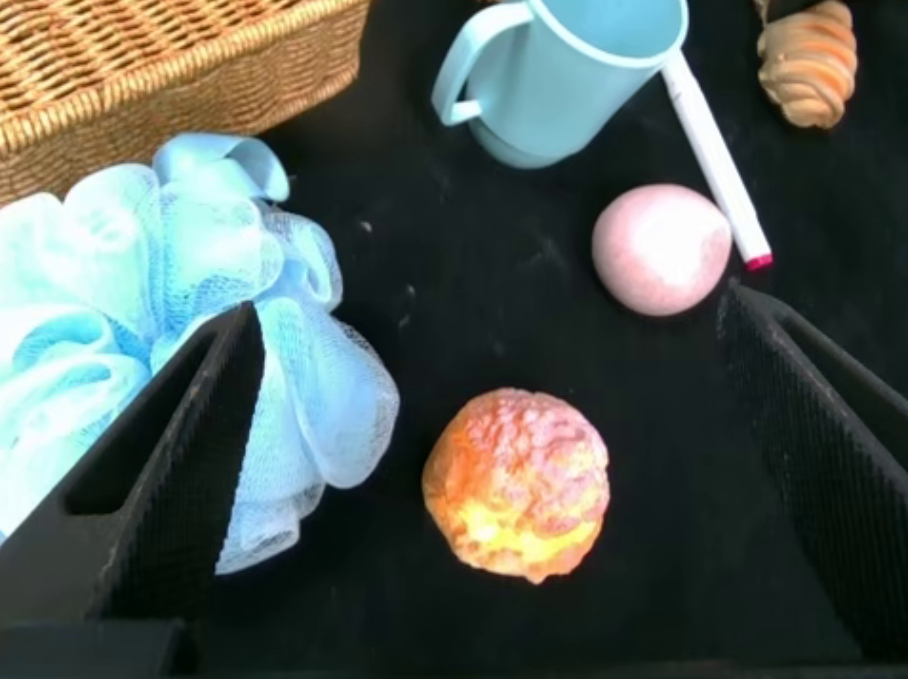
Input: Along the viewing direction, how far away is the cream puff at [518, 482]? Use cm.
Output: ~22.5 centimetres
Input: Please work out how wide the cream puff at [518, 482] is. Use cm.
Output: ~7.4 centimetres
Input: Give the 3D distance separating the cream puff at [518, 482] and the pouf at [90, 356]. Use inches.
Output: ~5.7 inches
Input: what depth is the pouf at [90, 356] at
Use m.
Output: ~0.147 metres
